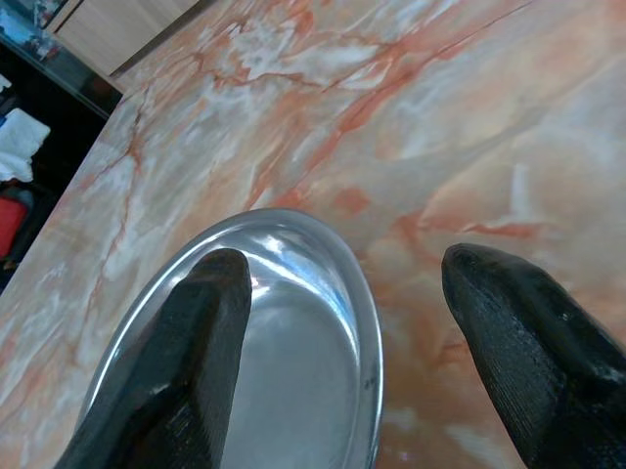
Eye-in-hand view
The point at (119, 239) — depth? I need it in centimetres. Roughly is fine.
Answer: I'd say 43 cm.
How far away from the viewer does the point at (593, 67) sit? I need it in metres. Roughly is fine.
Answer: Estimated at 0.18 m.
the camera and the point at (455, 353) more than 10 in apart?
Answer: nope
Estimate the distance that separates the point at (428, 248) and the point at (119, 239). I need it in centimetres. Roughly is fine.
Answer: Somewhere around 36 cm.
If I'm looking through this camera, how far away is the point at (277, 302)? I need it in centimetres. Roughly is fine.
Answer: The point at (277, 302) sits about 22 cm away.
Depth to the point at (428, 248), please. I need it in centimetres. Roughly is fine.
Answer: It's roughly 18 cm from the lens.
